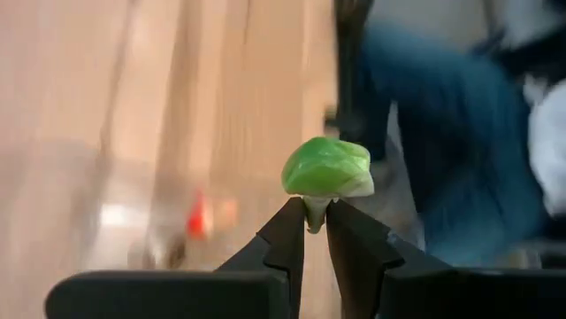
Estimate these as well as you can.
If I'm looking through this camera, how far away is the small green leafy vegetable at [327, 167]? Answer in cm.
8.8
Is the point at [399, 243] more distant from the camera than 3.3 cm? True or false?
true
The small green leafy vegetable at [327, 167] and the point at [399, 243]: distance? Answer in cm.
3.1
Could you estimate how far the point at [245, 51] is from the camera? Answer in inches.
12.5
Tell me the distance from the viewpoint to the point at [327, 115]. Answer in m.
0.336
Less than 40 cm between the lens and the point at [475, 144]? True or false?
false
